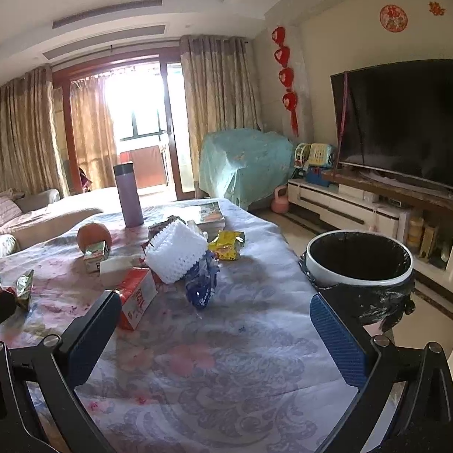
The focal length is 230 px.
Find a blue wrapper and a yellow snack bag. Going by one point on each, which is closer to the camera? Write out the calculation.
Blue wrapper: at (202, 287), depth ≈ 27.7 cm
Yellow snack bag: at (226, 245), depth ≈ 39.2 cm
Compare the depths: 27.7 < 39.2
Closer to the camera: blue wrapper
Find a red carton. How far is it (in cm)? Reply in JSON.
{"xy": [138, 298], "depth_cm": 28.6}
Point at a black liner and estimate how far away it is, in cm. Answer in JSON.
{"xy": [359, 269], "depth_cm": 39.8}
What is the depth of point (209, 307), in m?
0.297
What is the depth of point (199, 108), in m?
2.454
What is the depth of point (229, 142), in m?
2.254
